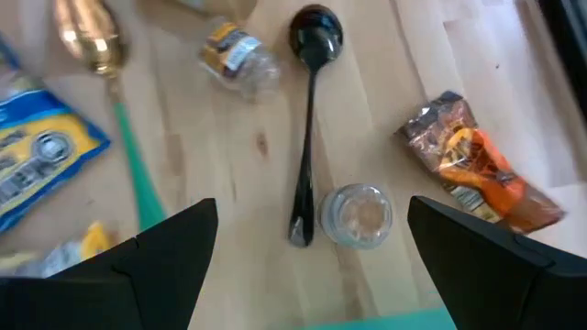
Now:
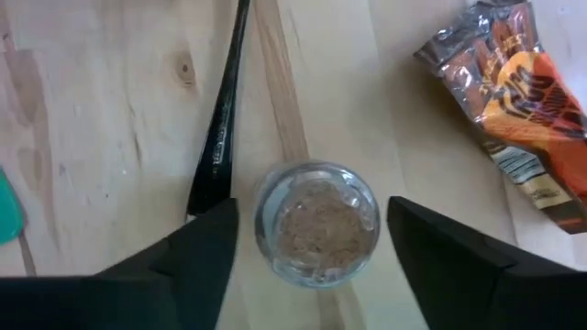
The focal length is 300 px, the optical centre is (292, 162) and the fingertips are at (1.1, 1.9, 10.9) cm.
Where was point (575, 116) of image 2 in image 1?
[493, 167]
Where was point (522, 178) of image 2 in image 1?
[473, 207]
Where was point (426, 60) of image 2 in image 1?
[401, 136]
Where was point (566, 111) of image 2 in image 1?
[488, 164]
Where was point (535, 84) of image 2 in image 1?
[473, 148]
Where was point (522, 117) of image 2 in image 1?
[463, 168]
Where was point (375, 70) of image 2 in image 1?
[372, 141]
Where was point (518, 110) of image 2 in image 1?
[461, 164]
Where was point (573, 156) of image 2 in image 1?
[496, 191]
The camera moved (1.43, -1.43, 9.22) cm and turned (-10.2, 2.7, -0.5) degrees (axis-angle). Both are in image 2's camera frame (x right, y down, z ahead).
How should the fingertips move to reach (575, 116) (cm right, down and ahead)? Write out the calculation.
In image 1: (493, 167)
Lens distortion: small
With the camera's turn undone = (493, 167) rotated by (10.2, -2.7, 0.5) degrees = (476, 115)
Shift in x = 476 − 575 = -99 px
Pixels from centre = 476 − 292 = 184 px
Depth = (focal length × move right − pixels from centre × move ahead) ÷ shift = (300 × 1.43 − 184 × 9.22) ÷ (-99) = (429 − 1696.48) ÷ (-99) = -1267.48 ÷ (-99) = 12.8 cm
Right of the camera ≈ 12.3 cm
Down from the camera ≈ -2.0 cm
From the fingertips = (right, down, depth) − fingertips = (12.3, -2.0, 12.8) − (1.1, 1.9, 10.9) = (11.2, -3.9, 1.9) cm
If I closed now, would that point be between the fingertips? no
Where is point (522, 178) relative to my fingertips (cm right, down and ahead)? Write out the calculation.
In image 1: (473, 207)
Lens distortion: small
With the camera's turn undone = (473, 207) rotated by (10.2, -2.7, 0.5) degrees = (452, 154)
Shift in x = 452 − 522 = -70 px
Pixels from centre = 452 − 292 = 160 px
Depth = (focal length × move right − pixels from centre × move ahead) ÷ shift = (300 × 1.43 − 160 × 9.22) ÷ (-70) = (429 − 1475.2) ÷ (-70) = -1046.2 ÷ (-70) = 14.9 cm
Right of the camera ≈ 11.6 cm
Down from the camera ≈ 0.8 cm
From the fingertips = (right, down, depth) − fingertips = (11.6, 0.8, 14.9) − (1.1, 1.9, 10.9) = (10.5, -1.1, 4.0) cm
If I closed now, would that point be between the fingertips? no
